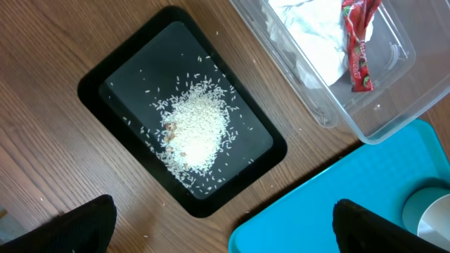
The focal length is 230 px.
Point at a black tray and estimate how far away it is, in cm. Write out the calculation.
Position in the image: (155, 57)
Edge pixels: (123, 44), (245, 187)
Span in pixels = √((245 - 123)² + (187 - 44)²) = 188 px
Physical span ≈ 29.5 cm
Depth = focal length × physical span / span in pixels = 230 × 29.5 / 188 = 36.1 cm
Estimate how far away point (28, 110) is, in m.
0.344
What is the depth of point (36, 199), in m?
0.374
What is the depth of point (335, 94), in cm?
37.4
